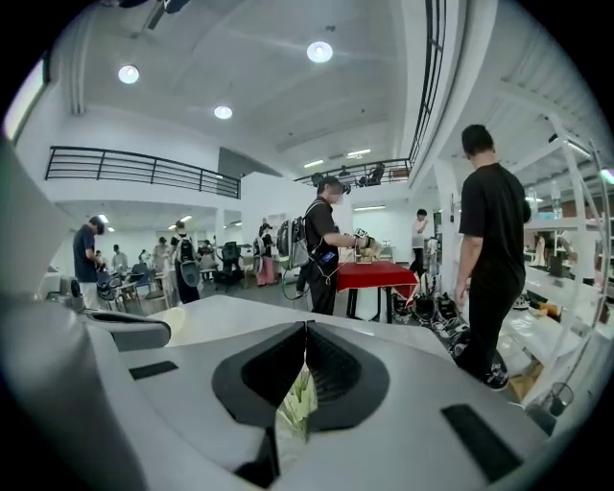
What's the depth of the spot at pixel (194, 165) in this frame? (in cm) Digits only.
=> 336.8
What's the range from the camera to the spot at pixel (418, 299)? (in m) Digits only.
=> 1.674
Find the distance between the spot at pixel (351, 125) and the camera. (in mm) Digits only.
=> 4582
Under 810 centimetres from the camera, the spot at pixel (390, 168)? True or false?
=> True
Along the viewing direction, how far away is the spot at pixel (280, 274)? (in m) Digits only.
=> 4.349
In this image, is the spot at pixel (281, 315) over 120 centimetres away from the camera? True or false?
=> False
